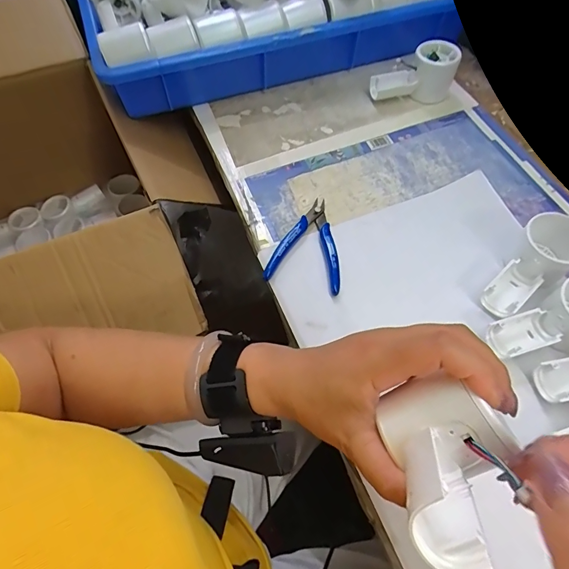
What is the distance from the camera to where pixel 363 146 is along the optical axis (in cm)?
50.7

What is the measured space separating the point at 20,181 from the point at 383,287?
33.45 inches

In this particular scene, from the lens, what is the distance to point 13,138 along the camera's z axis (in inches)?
28.10

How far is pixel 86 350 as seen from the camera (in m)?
0.303

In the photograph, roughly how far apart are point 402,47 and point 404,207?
0.959ft

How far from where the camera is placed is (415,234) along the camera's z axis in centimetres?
43.7

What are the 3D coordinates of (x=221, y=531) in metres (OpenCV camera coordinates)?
(-0.057, 0.224, 0.349)

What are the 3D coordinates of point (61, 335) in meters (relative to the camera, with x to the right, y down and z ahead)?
(-0.182, 0.042, 0.312)

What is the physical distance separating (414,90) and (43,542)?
60.7 centimetres

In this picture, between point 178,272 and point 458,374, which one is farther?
point 178,272

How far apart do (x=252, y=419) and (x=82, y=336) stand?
15.5 cm

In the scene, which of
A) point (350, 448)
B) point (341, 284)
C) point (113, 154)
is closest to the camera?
point (350, 448)

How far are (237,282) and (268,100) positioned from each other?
0.413 metres

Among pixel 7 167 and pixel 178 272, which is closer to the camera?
pixel 178 272

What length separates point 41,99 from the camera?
2.074ft

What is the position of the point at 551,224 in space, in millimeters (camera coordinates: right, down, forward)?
(272, -61, 393)

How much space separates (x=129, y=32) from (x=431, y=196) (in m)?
0.419

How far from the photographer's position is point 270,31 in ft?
1.646

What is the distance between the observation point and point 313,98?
1.826ft

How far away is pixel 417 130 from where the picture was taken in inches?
20.49

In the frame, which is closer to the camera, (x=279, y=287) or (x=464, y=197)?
(x=279, y=287)

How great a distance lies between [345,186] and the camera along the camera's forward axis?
474 millimetres

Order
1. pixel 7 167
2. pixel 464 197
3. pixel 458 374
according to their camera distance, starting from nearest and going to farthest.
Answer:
pixel 458 374
pixel 464 197
pixel 7 167
